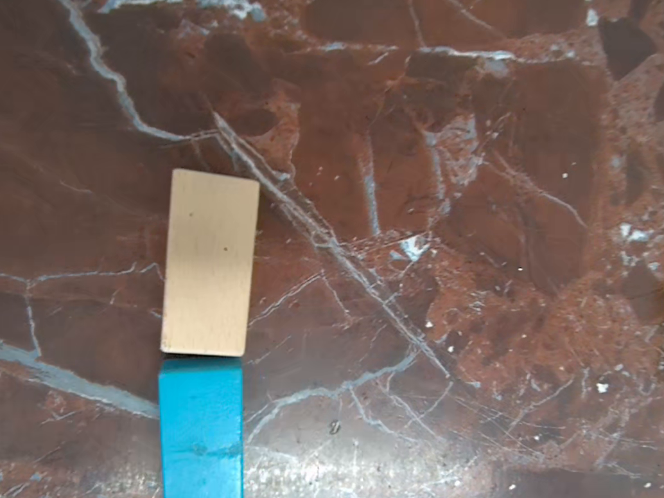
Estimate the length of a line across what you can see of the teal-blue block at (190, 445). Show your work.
Actual size ≈ 2.9 cm
Edges: (162, 446), (242, 445)
Size in pixels = √((242 − 162)² + (446 − 445)²) = 80 px
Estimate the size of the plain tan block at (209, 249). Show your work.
Actual size ≈ 5.9 cm
Edges: (201, 354), (216, 174)
Size in pixels = √((216 − 201)² + (354 − 174)²) = 181 px
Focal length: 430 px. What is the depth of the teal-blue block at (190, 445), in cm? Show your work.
Distance from the camera = focal length × actual size ÷ size in pixels = 430 × 2.9 ÷ 80 = 15.6 cm
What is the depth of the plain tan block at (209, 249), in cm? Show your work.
Distance from the camera = focal length × actual size ÷ size in pixels = 430 × 5.9 ÷ 181 = 14.0 cm
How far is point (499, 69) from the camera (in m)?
0.180
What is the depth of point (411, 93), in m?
0.173
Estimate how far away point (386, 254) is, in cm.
18.0
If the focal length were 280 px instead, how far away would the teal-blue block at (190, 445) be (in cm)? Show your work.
Distance from the camera = focal length × actual size ÷ size in pixels = 280 × 2.9 ÷ 80 = 10.2 cm
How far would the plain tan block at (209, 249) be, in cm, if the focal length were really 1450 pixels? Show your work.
Distance from the camera = focal length × actual size ÷ size in pixels = 1450 × 5.9 ÷ 181 = 47.3 cm
